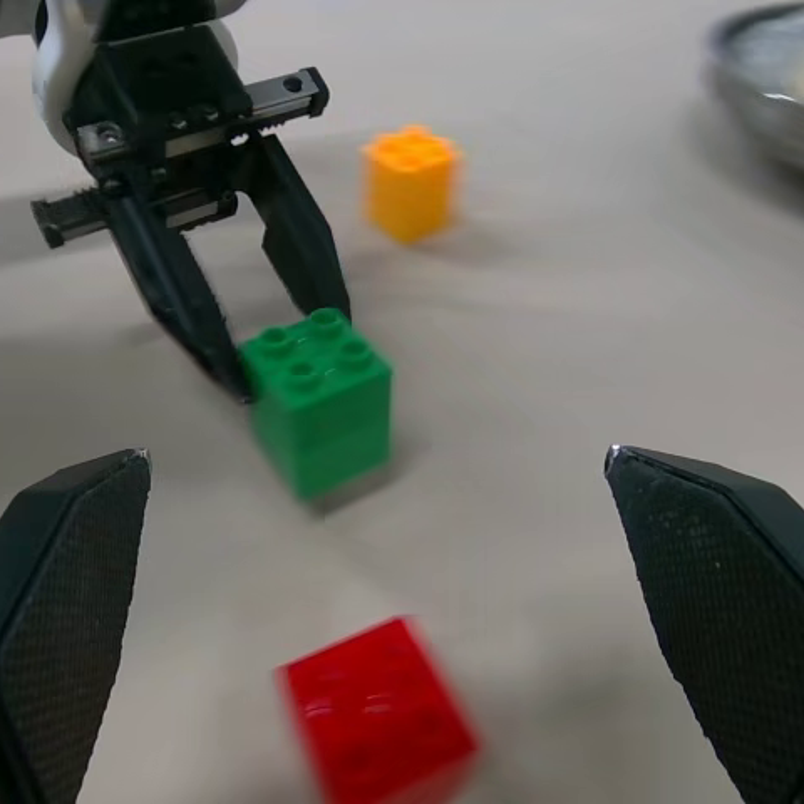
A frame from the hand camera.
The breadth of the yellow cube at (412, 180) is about 39 millimetres.
